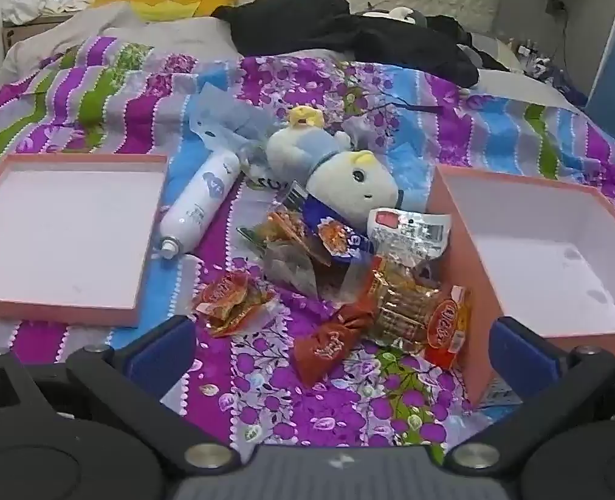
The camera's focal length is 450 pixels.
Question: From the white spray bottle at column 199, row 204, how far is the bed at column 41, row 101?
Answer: 56.9 centimetres.

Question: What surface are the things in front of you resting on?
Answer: They are on a bed covered with a colourful patterned cloth.

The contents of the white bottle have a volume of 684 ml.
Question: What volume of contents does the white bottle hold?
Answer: 684 ml

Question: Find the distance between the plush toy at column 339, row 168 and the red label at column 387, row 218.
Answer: 10.5 centimetres.

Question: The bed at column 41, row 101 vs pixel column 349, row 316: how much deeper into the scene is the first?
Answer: 35.5 centimetres.

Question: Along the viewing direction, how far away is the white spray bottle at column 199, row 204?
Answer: 61.0 centimetres.

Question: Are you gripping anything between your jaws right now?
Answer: No, nothing.

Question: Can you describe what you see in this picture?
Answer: Plush toys, packaged snacks and a white bottle lie on a colourful bedspread between the two parts of an open pink box, with your gripper at the bottom edge.

